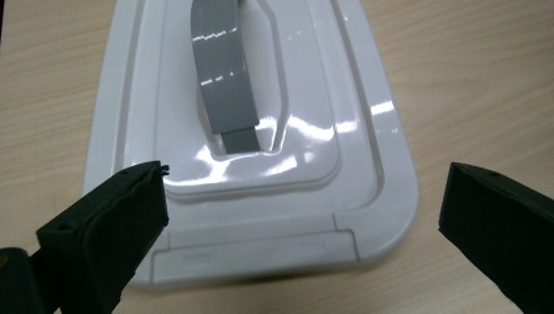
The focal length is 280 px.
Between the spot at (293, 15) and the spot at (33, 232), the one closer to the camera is the spot at (33, 232).
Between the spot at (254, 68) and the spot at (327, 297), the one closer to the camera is the spot at (327, 297).
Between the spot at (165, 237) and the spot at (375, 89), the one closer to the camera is the spot at (165, 237).
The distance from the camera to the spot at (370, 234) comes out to 131 millimetres.
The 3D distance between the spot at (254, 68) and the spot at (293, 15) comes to 56 millimetres.
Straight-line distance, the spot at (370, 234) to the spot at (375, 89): 85 millimetres.
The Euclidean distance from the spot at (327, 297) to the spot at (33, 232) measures 150 millimetres.
